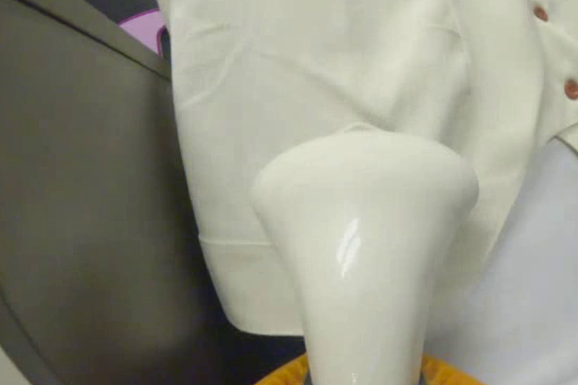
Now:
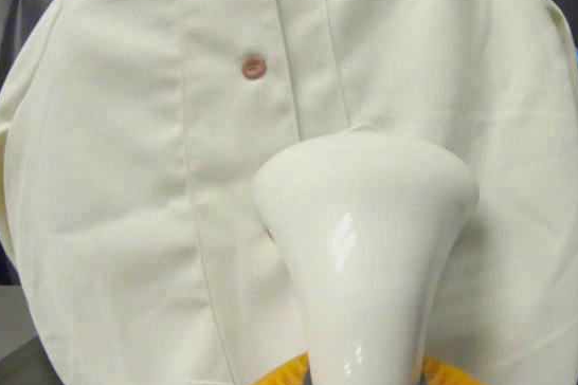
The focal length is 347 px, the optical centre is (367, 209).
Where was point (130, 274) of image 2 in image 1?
out of view
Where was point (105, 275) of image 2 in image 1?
out of view
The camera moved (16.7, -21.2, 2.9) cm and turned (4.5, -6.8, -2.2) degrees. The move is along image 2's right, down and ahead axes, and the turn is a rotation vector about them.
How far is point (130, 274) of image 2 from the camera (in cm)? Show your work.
Same point in image 1: out of view, so can't triangulate
Estimated depth ≈ 16.6 cm
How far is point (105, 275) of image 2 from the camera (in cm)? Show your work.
Same point in image 1: out of view, so can't triangulate
Estimated depth ≈ 16.4 cm
